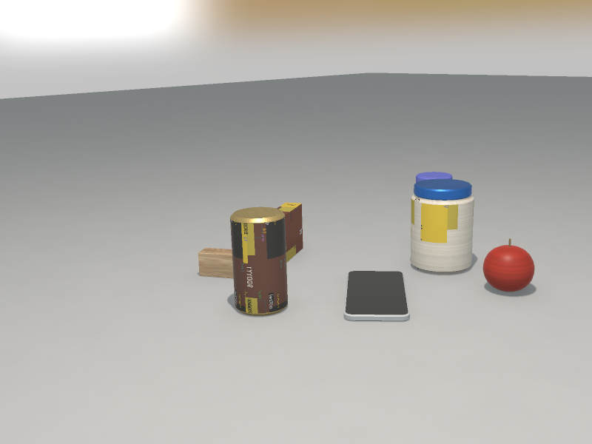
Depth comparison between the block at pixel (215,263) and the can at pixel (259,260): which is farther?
I think the block.
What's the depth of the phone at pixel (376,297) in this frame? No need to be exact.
Roughly 0.85 metres from the viewpoint.
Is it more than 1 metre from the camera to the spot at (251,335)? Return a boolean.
false
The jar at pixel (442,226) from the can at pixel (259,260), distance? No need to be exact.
The distance is about 0.28 metres.
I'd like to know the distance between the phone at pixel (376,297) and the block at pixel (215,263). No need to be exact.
Around 0.24 metres, point to point.
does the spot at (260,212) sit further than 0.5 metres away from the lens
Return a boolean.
true
